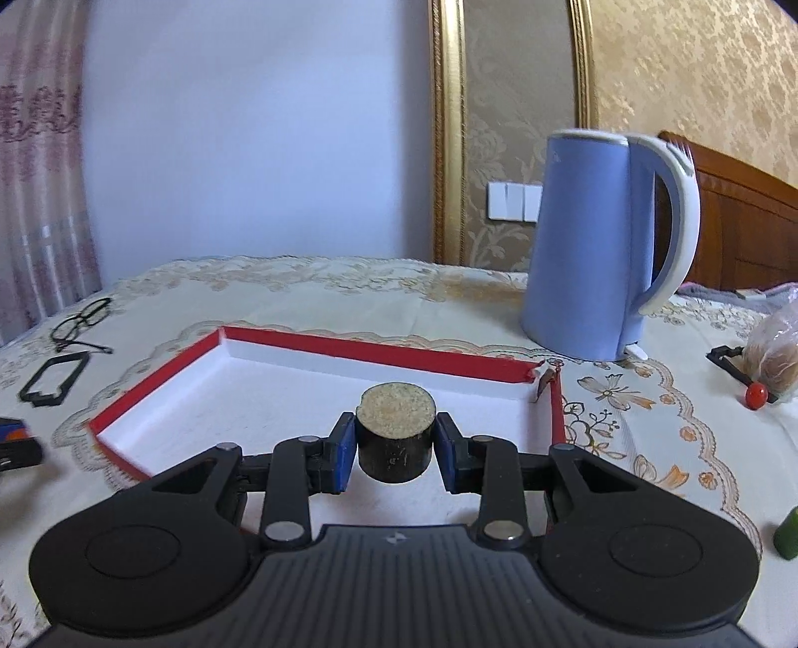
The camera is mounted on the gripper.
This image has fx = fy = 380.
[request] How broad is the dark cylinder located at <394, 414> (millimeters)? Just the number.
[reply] 26
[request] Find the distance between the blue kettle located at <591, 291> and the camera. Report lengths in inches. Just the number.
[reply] 12.9
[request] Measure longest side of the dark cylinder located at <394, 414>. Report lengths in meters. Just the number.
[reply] 0.038
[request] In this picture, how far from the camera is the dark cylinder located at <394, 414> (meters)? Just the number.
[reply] 0.129
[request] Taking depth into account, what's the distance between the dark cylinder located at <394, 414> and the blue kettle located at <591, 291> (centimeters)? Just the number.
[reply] 28.6
